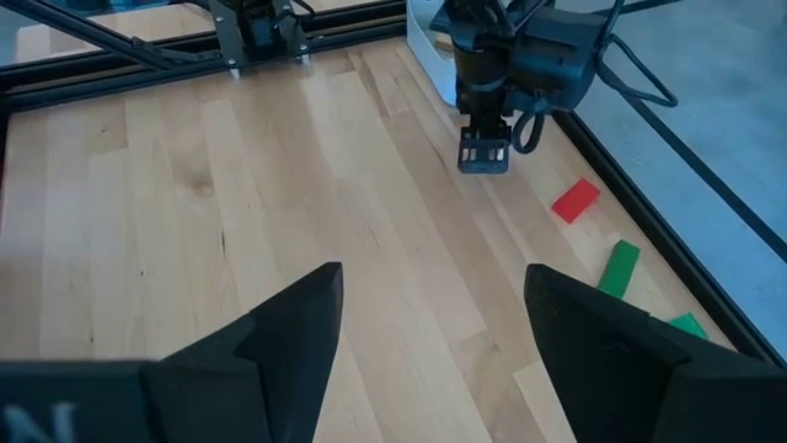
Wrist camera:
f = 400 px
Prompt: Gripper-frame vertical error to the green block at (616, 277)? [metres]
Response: Move 0.161 meters down.

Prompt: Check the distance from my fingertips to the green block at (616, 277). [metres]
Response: Looks like 0.418 meters.

